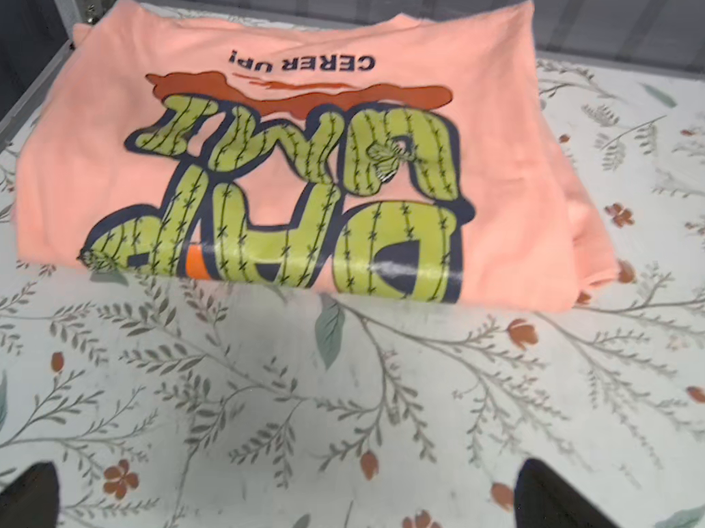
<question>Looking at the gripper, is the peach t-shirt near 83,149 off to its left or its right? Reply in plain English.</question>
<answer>To reach the peach t-shirt near 83,149, the hand has to go left.</answer>
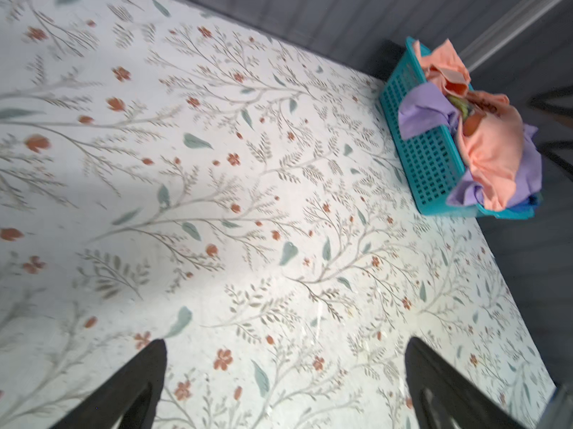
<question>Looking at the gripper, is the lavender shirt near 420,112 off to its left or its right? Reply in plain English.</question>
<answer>To reach the lavender shirt near 420,112, the hand has to go right.</answer>
